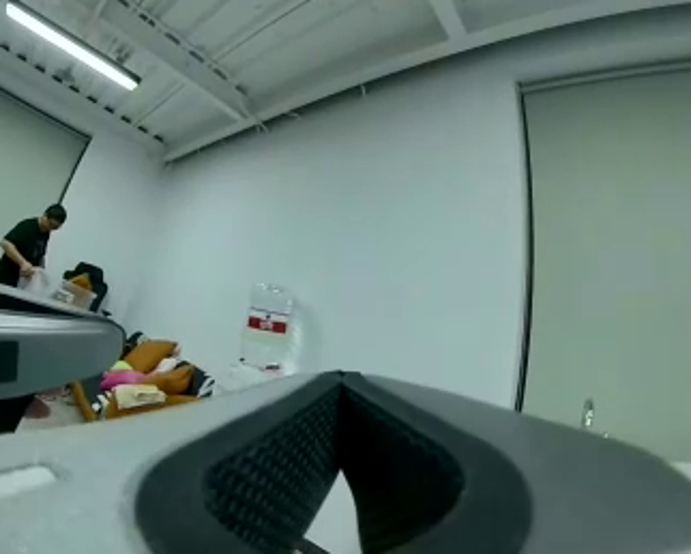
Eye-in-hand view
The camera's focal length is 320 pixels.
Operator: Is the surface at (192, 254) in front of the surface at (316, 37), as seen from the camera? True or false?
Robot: False.
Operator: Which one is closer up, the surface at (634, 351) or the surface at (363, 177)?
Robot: surface at (634, 351)
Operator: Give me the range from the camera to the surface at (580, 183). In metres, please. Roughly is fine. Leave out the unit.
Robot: 1.2
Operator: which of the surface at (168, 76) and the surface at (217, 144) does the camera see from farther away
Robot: surface at (217, 144)
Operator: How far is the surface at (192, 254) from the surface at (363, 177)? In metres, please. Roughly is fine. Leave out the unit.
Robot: 1.7
